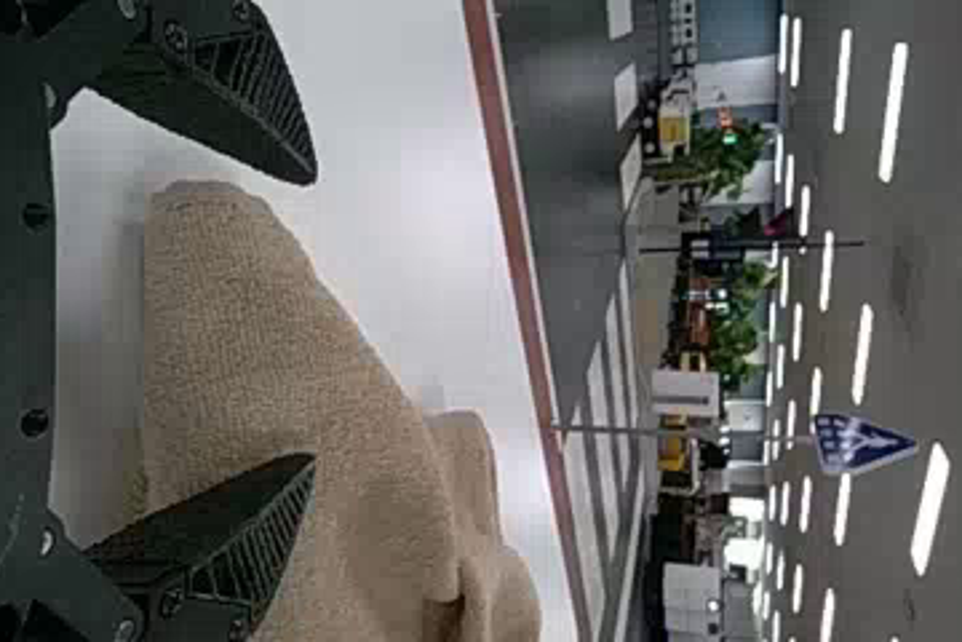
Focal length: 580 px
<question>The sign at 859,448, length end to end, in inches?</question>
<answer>19.2 inches</answer>
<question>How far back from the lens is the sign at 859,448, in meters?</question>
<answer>3.063 meters</answer>
